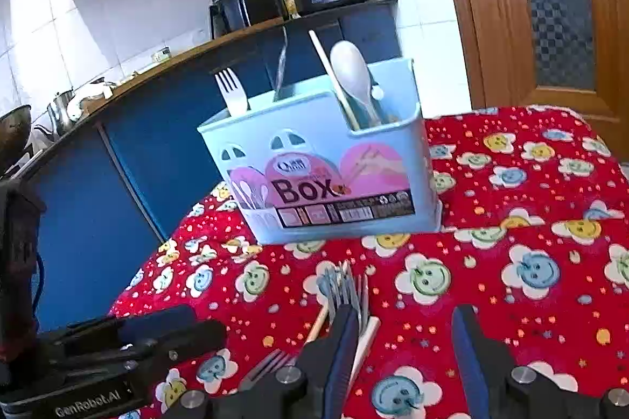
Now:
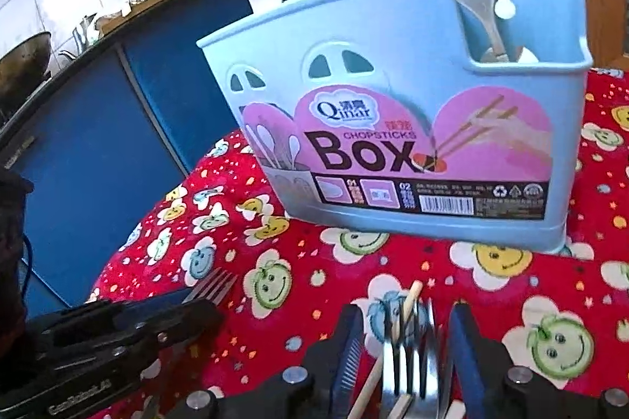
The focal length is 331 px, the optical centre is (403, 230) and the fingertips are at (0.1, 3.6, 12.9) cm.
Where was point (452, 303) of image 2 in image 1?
[365, 268]
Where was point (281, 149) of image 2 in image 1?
[256, 195]
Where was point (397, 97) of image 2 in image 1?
[318, 155]
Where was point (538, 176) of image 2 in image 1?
[402, 186]
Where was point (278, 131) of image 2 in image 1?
[254, 183]
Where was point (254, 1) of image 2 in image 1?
[228, 99]
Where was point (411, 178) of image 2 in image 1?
[333, 201]
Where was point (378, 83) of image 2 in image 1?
[308, 149]
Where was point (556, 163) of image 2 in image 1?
[409, 177]
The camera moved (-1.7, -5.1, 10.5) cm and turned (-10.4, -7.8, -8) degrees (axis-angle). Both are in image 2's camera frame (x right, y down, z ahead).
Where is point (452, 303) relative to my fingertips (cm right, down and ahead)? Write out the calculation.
Match in image 1: (365, 268)
Lens distortion: small
Without the rotation = (365, 268) rotated by (10.4, 7.8, 8) degrees = (410, 205)
Parallax in y = 205 − 303 = -98 px
Pixels from centre = 205 − 230 = -25 px
Depth = (focal length × move down − pixels from centre × move ahead) ÷ parallax = (331 × (-5.1) − (-25) × 10.5) ÷ (-98) = (-1688.1 − (-262.5)) ÷ (-98) = -1425.6 ÷ (-98) = 14.5 cm
Right of the camera = (x − centre x) × depth ÷ focal length = (452 − 403) × 14.5 ÷ 331 = 2.1 cm
Down from the camera = (y − centre y) × depth ÷ focal length = (303 − 230) × 14.5 ÷ 331 = 3.2 cm
Offset = (right, down, depth) − fingertips = (2.1, 3.2, 14.5) − (0.1, 3.6, 12.9) = (2.0, -0.4, 1.6) cm
Between the fingers? no
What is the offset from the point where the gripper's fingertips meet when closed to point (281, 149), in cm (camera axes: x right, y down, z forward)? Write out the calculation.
Match in image 1: (256, 195)
Lens distortion: too large to triangulate
Depth ≈ 16.6 cm
Right of the camera ≈ -6.5 cm
Down from the camera ≈ -4.4 cm
Offset = (right, down, depth) − fingertips = (-6.5, -4.4, 16.6) − (0.1, 3.6, 12.9) = (-6.6, -8.0, 3.7) cm
Between the fingers? no
